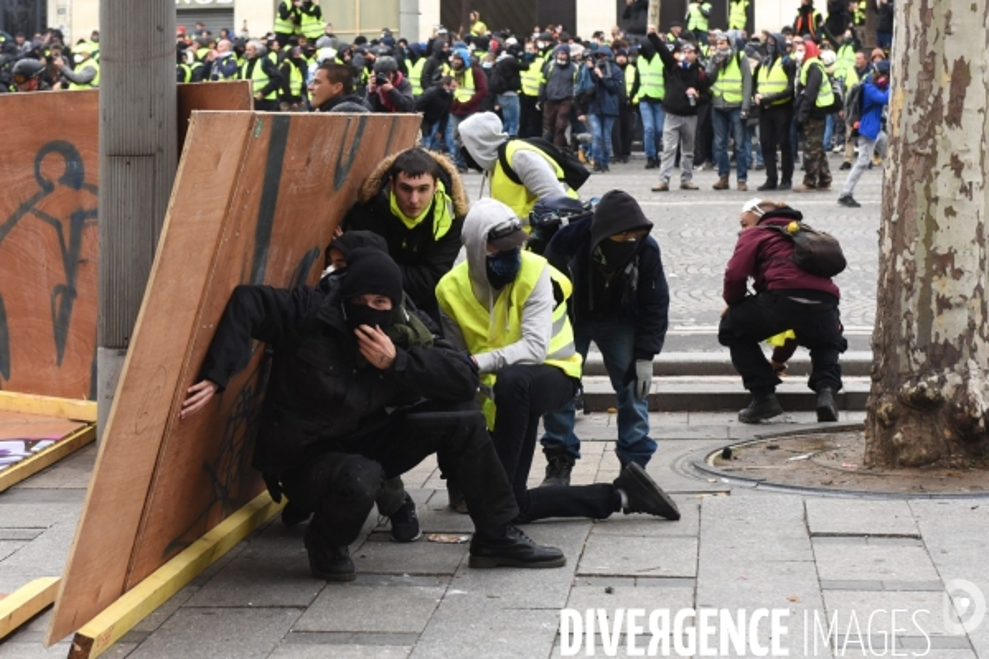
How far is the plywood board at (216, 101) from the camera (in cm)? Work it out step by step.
Edges: (176, 108), (252, 108)
Real span ≈ 29.0 cm
Span in pixels = 252 - 176 = 76 px
Focal length ≈ 1700 px
Distance = focal length * real span / span in pixels = 1700 * 29.0 / 76 = 648.7 cm
